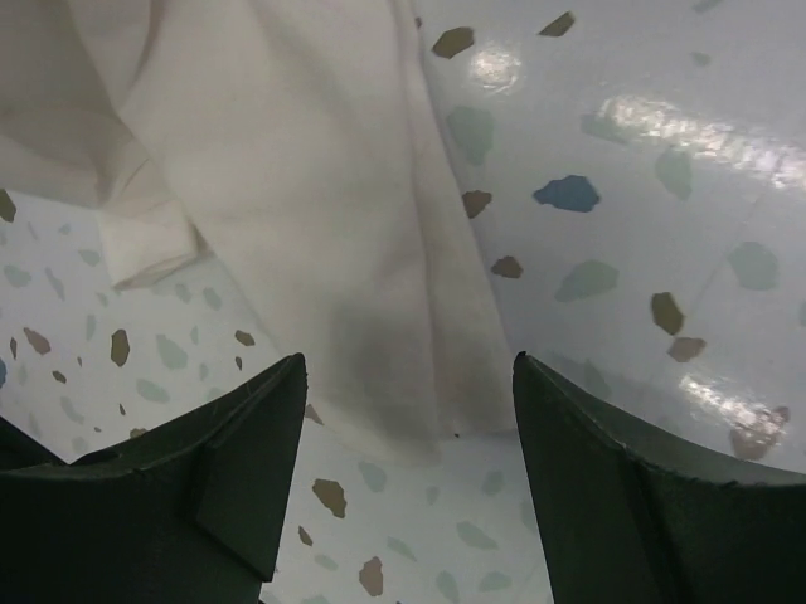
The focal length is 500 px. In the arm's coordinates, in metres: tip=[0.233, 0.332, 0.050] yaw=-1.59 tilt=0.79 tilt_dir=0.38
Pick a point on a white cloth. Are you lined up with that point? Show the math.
White cloth: pixel (278, 116)
Where the gripper would land, going straight down: (443, 345)
Gap right in the picture ~ -0.061 m
Gap up in the picture ~ 0.083 m
Picture right, in the arm's axes = (cos(yaw), sin(yaw)) = (cos(-1.59), sin(-1.59)) = (-0.019, -1.000)
Picture up, in the arm's axes = (-sin(yaw), cos(yaw)) = (1.000, -0.019)
Move = gap right * picture right + gap up * picture up = -0.061 * (-0.019, -1.000) + 0.083 * (1.000, -0.019) = (0.084, 0.059) m
Goal = tip + move = (0.233, 0.332) + (0.084, 0.059) = (0.317, 0.391) m
Distance to move = sqrt(0.084**2 + 0.059**2) = 0.103 m
Lined up (within 0.02 m)? 0.103 >= 0.02, so no
